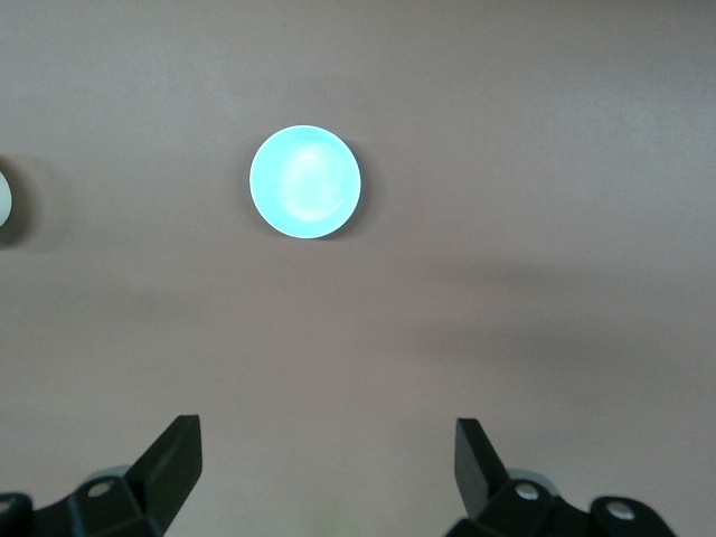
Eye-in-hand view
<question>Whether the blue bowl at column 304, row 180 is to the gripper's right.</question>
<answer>No</answer>
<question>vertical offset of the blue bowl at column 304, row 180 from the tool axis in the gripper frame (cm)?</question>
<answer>Up 12 cm</answer>
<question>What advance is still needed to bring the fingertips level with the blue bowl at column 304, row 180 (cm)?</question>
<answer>About 36 cm</answer>
